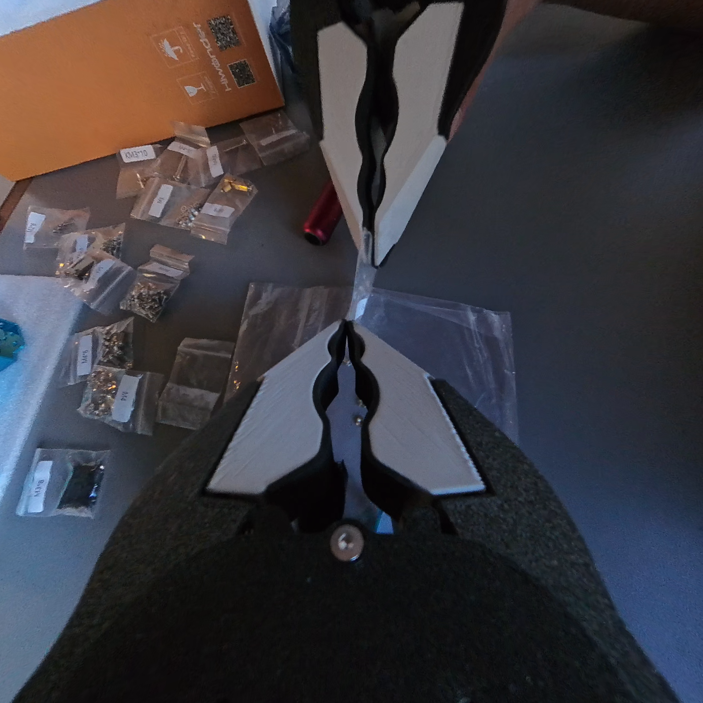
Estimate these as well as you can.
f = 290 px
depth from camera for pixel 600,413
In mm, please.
154 mm.
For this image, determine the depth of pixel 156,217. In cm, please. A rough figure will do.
25 cm.
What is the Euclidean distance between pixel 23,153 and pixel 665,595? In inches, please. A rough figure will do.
21 in.
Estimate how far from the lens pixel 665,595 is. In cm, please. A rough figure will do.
13 cm.
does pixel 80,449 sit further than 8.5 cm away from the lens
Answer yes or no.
Yes.
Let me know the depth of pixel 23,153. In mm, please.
268 mm.
